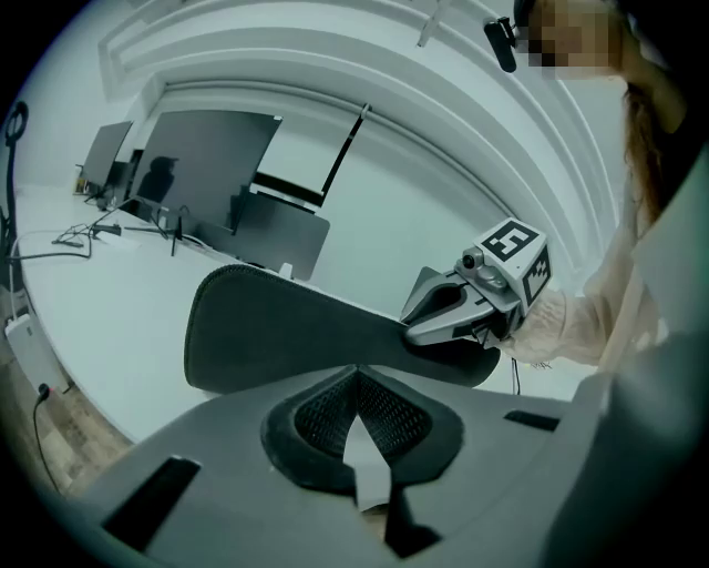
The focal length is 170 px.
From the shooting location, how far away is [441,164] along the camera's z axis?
0.858 meters

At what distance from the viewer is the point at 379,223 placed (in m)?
0.873

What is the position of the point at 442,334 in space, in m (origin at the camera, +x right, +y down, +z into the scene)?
(0.092, 0.054, 0.163)

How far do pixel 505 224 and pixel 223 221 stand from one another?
0.600 m

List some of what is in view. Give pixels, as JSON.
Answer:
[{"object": "dark underside", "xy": [289, 332]}]

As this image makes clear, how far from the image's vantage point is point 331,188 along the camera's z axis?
2.630 ft

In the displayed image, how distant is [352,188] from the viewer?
81.7cm

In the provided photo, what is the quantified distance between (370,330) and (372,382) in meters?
0.077

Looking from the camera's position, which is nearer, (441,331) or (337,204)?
(441,331)

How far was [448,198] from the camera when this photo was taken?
905mm

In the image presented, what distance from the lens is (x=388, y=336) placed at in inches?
6.75

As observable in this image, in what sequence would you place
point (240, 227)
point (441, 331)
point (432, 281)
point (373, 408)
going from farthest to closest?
point (240, 227) → point (432, 281) → point (441, 331) → point (373, 408)

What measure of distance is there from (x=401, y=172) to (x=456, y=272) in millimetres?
892

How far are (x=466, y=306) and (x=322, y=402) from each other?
0.167 meters

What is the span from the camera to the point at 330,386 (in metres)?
0.079

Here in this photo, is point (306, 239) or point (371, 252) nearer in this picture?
point (306, 239)

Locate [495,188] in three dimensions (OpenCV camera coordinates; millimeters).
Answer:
(982, -676, 884)

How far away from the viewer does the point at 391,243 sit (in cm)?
90.4
